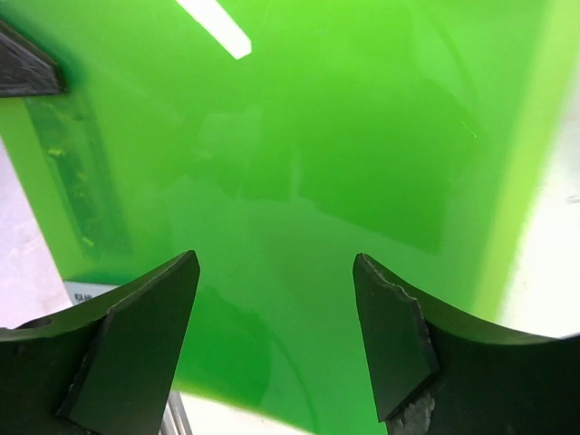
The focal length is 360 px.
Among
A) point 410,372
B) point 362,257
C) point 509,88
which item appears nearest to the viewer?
point 410,372

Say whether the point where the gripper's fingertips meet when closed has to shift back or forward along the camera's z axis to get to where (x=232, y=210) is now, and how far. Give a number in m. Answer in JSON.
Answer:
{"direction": "forward", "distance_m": 0.056}

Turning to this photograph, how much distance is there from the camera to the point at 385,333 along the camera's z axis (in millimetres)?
104

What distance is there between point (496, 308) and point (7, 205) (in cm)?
43.3

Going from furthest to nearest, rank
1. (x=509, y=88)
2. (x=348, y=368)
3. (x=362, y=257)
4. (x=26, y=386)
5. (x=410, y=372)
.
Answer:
(x=348, y=368) > (x=509, y=88) > (x=362, y=257) > (x=410, y=372) > (x=26, y=386)

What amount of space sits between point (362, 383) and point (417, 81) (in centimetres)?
17.1

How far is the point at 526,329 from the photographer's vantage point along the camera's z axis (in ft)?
0.57

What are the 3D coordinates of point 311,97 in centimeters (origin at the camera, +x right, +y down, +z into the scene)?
(1.1, -6.4, 18.1)

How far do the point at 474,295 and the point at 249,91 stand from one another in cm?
15.7

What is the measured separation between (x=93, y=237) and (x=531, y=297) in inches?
9.58

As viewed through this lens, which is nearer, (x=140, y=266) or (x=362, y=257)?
(x=362, y=257)

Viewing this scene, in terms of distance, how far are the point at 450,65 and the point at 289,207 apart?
4.27 inches

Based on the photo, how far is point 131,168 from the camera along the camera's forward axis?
0.638 ft

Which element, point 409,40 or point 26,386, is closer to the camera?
point 26,386

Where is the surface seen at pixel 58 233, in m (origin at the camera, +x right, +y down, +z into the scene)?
(-0.141, 0.006, 0.213)

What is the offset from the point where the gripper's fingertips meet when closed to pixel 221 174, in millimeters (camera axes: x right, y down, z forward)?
(-32, -43, 47)

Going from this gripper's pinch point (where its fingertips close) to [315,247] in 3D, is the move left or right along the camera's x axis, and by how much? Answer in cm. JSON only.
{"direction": "right", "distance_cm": 2.1}

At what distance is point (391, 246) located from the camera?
196 millimetres

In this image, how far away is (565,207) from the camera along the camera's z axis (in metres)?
0.17

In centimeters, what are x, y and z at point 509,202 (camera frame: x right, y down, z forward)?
(10.9, -1.0, 17.5)

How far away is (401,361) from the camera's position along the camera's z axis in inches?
3.54

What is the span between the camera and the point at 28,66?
0.15m

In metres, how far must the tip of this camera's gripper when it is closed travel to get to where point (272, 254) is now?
0.06

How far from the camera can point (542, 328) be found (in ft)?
0.56

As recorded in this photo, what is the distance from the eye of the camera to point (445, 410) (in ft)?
0.23

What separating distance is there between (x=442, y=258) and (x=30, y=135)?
0.749 ft

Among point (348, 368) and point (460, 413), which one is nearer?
point (460, 413)
